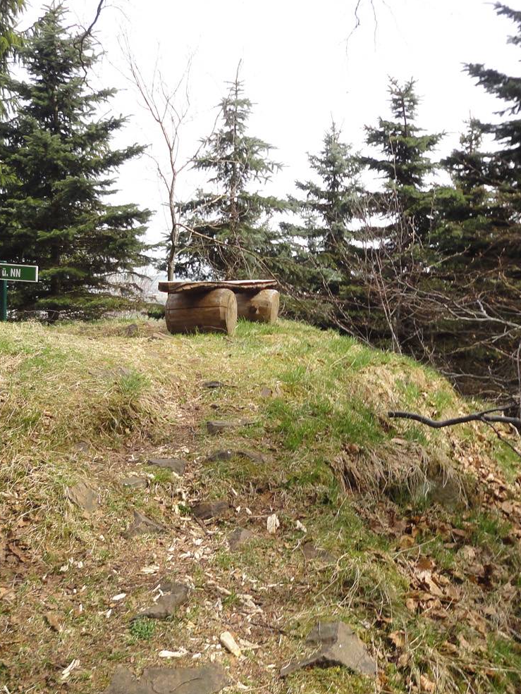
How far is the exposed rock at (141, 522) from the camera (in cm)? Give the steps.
Opposite edges: (133, 513), (164, 528)
Physical size ≈ 22.7 cm
Size in the image = sqrt((164 - 133)^2 + (528 - 513)^2) = 34 px
Focal length ≈ 530 px
Distance from the camera = focal length * physical size / size in the image = 530 * 22.7 / 34 = 353.9 cm
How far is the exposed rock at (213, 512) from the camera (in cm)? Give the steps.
Opposite edges: (190, 512), (231, 507)
Physical size ≈ 28.8 cm
Size in the image = sqrt((231 - 190)^2 + (512 - 507)^2) = 41 px
Distance from the camera = focal length * physical size / size in the image = 530 * 28.8 / 41 = 372.3 cm
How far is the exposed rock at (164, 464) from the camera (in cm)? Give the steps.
Opposite edges: (148, 459), (185, 470)
Physical size ≈ 29.8 cm
Size in the image = sqrt((185 - 148)^2 + (470 - 459)^2) = 39 px
Distance from the camera = focal length * physical size / size in the image = 530 * 29.8 / 39 = 405.0 cm
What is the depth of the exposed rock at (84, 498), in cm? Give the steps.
Opposite edges: (68, 487), (95, 510)
Physical size ≈ 24.3 cm
Size in the image = sqrt((95 - 68)^2 + (510 - 487)^2) = 35 px
Distance from the camera = focal length * physical size / size in the image = 530 * 24.3 / 35 = 368.0 cm
